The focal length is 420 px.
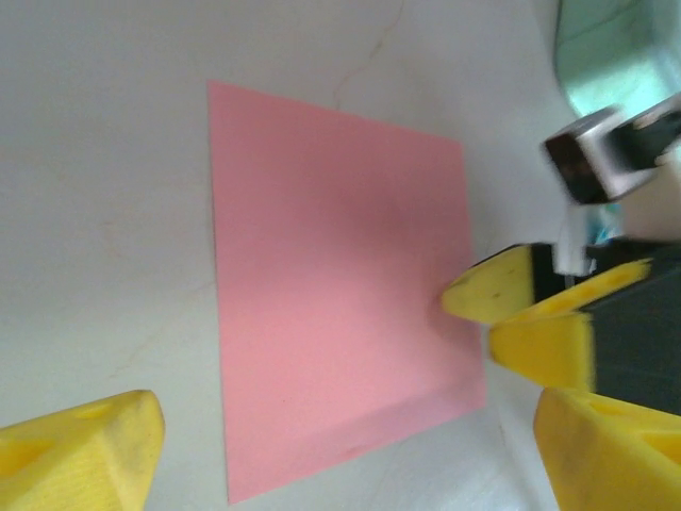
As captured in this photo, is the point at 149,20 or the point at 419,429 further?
the point at 419,429

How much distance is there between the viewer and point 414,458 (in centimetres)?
25.3

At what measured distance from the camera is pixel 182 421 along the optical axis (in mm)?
176

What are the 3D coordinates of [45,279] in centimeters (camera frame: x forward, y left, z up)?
(15.2, 10.9, -0.9)

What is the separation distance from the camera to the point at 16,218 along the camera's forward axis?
14.9 centimetres

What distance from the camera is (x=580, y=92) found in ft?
1.43

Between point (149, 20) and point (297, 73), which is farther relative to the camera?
point (297, 73)

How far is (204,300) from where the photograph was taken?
18.7cm

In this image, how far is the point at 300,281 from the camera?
0.22m

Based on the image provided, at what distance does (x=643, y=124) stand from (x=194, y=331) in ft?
0.72

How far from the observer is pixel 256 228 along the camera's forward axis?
20.6 centimetres

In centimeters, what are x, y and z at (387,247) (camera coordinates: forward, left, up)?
(25.9, -2.9, 0.5)

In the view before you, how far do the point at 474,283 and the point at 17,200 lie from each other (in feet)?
0.76

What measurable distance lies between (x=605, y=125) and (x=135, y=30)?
215mm

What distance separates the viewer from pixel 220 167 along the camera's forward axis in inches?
7.79

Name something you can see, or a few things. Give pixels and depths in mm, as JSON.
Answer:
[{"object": "sheet", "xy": [341, 287], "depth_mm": 234}]

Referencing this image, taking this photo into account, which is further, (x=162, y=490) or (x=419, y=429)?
(x=419, y=429)

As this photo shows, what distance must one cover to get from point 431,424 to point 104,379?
0.19 metres
